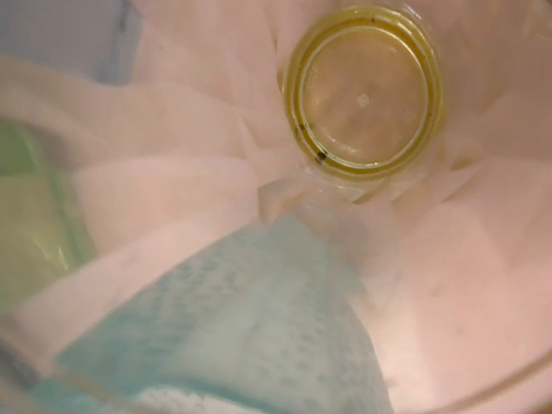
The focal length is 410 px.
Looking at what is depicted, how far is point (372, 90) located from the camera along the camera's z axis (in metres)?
0.160

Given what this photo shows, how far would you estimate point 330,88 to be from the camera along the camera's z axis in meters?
0.163

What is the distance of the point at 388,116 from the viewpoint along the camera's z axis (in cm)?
16.0

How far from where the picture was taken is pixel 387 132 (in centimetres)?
16.0

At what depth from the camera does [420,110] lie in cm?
15.6
